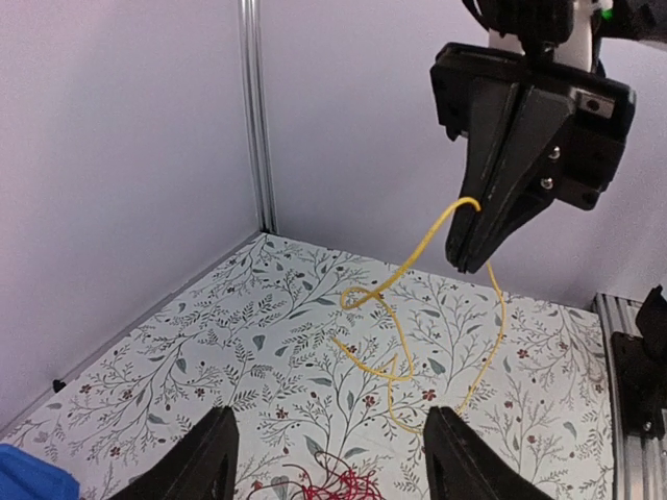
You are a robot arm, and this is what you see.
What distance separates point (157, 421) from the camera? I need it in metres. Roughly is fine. Looking through the camera, point (157, 421) is about 0.37 metres away.
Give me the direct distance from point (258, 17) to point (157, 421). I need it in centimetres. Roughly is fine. Going straight from point (258, 17) to point (157, 421) covers 72 centimetres.
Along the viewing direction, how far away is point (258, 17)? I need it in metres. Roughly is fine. The z-distance from the camera to point (258, 17) is 0.61 metres.
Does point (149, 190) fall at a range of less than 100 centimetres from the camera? yep
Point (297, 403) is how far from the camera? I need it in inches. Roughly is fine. Relative to the camera, point (297, 403) sits at a depth of 16 inches.
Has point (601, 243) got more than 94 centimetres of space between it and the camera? nope
